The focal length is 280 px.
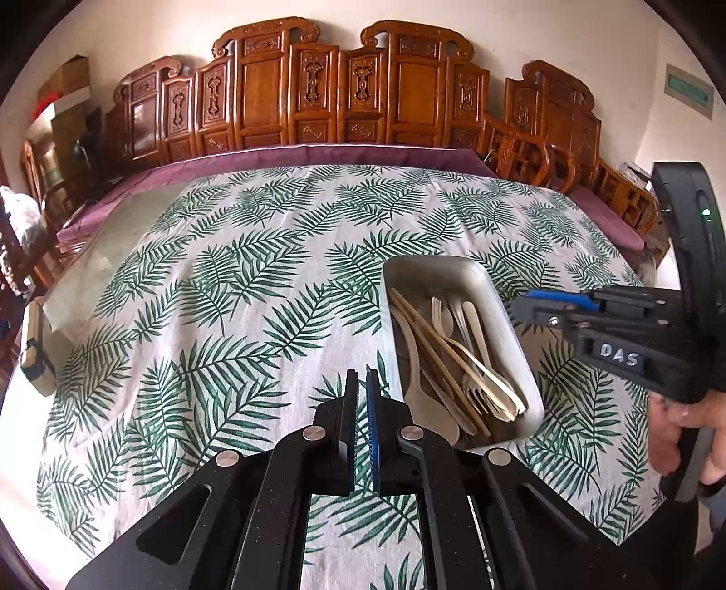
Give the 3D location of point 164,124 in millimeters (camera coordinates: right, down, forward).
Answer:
(-1032, -963, 932)

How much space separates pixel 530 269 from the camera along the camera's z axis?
1.284 feet

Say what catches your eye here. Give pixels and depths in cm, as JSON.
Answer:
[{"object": "leaf-print tablecloth", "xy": [236, 290], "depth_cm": 33.3}, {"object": "tray", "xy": [521, 363], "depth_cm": 22.3}]

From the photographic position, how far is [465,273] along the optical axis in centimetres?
31.6

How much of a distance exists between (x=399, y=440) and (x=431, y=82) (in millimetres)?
1397

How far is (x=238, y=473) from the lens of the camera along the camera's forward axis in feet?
0.203

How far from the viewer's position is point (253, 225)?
16.97 inches

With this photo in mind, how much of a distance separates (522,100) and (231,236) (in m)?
1.477

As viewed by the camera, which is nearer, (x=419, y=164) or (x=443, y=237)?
(x=443, y=237)

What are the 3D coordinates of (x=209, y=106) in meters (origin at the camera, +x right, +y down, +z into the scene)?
(-0.738, -0.978, 0.930)

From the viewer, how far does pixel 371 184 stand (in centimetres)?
54.4

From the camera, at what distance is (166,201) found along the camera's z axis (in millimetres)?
514

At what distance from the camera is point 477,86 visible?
36.27 inches

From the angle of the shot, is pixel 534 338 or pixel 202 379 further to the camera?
pixel 534 338

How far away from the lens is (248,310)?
313 mm

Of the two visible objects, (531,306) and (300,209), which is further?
(300,209)

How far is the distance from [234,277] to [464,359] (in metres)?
0.304

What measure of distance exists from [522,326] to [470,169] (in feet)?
2.934
